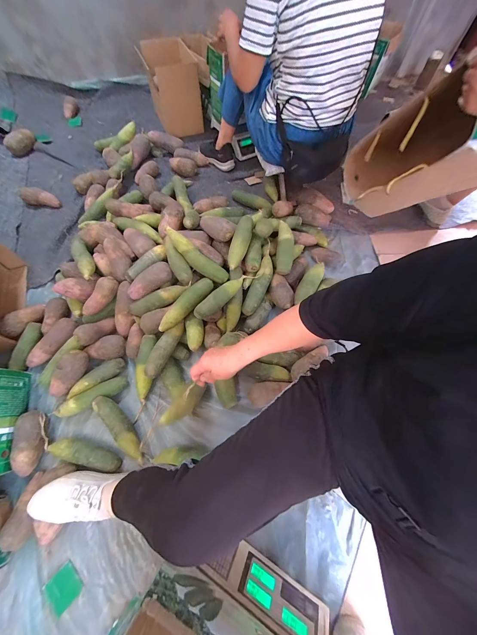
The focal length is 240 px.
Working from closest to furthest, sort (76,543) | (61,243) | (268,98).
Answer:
(76,543) < (268,98) < (61,243)

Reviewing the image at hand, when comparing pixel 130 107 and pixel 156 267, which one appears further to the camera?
pixel 130 107

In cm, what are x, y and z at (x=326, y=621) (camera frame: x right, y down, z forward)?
(19.2, 66.7, 52.6)

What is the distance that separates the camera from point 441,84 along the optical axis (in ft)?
1.676

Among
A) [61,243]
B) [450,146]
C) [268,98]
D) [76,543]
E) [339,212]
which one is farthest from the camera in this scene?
[339,212]

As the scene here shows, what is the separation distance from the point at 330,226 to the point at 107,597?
1.353 meters

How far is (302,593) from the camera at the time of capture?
0.545 m

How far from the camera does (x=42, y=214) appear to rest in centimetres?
106.1

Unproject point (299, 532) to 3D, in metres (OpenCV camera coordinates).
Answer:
(0.155, 0.551, 0.615)

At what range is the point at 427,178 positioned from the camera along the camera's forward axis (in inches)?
23.34

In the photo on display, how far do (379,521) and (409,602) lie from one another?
0.128 metres

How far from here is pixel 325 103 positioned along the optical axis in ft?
2.479

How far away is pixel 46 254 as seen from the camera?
95.0 centimetres

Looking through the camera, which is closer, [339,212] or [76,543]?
[76,543]

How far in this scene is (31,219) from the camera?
1042 mm

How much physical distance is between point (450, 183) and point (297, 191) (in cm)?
61.7

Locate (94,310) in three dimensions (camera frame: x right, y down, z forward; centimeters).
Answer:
(-45.5, -2.2, 76.1)

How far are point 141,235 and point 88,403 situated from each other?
56.9cm

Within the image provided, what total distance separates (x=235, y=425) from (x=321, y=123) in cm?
100.7

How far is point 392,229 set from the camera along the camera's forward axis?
1.124 metres

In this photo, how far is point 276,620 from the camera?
0.495 m

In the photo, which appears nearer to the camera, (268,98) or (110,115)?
(268,98)

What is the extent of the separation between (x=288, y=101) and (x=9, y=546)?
4.640ft
